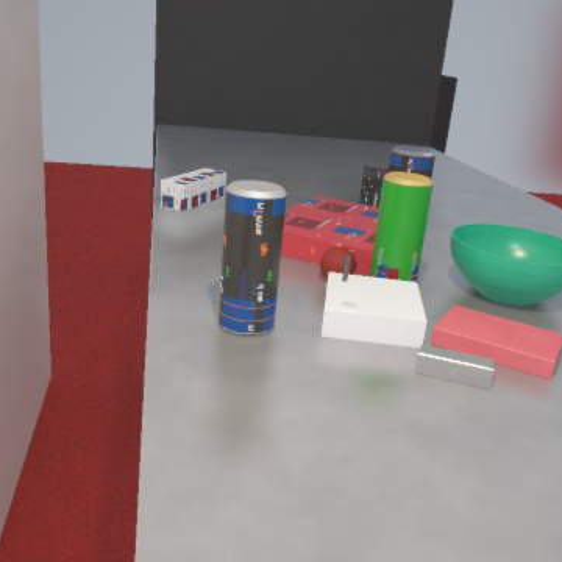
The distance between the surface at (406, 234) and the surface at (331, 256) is 3.6 in.
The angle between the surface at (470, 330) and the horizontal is 2°.
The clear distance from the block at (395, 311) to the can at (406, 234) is 0.2 in.
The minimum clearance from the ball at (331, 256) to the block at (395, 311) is 1.1 in.
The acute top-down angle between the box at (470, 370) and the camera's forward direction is 72°.
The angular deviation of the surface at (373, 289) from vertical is 90°.
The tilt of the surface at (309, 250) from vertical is 0°.
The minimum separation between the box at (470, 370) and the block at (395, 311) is 1.3 in.
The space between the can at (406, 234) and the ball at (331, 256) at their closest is 0.7 in.
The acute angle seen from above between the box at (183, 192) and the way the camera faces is 21°.
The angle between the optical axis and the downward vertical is 70°.
